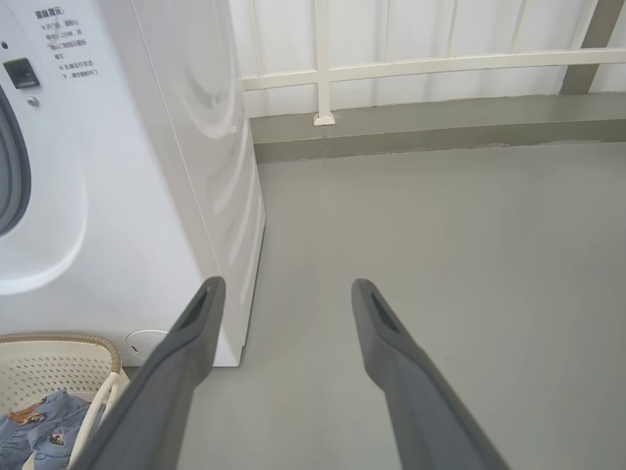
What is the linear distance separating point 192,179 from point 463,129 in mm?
898

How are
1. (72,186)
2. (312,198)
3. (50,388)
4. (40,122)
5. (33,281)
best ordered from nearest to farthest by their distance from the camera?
(40,122), (72,186), (33,281), (50,388), (312,198)

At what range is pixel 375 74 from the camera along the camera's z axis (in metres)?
0.969

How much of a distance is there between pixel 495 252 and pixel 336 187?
40.8 cm

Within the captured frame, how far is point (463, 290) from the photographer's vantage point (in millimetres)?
608

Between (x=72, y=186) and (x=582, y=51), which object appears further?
(x=582, y=51)

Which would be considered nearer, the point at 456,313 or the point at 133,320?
the point at 133,320

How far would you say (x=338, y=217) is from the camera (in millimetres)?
801

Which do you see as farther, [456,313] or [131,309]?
[456,313]

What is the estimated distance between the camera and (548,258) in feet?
2.146

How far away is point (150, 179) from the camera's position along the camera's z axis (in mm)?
272

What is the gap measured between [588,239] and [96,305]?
885 mm

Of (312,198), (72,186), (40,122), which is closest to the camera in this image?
(40,122)

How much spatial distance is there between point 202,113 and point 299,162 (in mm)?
675

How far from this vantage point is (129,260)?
1.095 feet

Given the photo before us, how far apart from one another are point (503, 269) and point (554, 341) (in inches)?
6.15

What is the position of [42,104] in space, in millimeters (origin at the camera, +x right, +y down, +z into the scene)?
(-225, -109, 240)

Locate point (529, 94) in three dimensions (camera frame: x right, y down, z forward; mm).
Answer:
(720, -468, 1135)

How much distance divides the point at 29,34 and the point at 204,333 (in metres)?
0.264

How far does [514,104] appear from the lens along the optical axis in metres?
1.081

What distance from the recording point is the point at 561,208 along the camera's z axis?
76.9 centimetres

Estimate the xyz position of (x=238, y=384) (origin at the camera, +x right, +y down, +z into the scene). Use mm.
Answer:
(-113, 230, 485)

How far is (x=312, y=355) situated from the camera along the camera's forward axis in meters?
0.518
